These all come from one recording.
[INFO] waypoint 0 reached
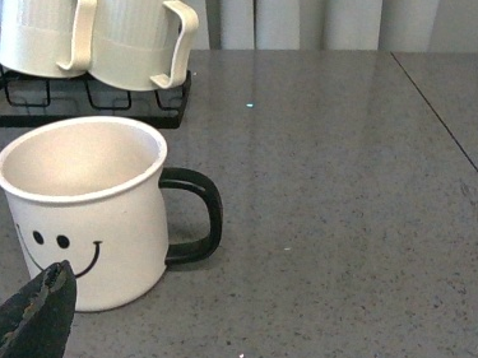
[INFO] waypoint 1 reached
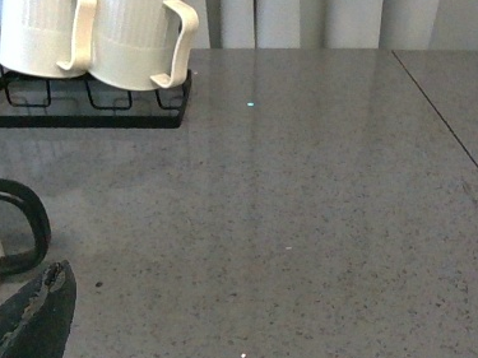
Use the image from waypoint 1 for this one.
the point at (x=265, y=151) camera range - 45.9 cm
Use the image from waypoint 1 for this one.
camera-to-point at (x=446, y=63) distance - 64.9 cm
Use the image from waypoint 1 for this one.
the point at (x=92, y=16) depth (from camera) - 42.4 cm
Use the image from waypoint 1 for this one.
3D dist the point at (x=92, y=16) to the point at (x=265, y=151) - 19.1 cm
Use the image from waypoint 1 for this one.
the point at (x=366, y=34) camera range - 69.8 cm
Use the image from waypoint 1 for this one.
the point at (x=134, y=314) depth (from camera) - 29.9 cm
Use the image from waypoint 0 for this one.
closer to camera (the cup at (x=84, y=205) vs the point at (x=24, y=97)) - the cup at (x=84, y=205)
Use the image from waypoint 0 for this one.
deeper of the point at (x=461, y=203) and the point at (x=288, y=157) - the point at (x=288, y=157)
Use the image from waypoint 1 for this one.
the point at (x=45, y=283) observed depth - 9.1 cm
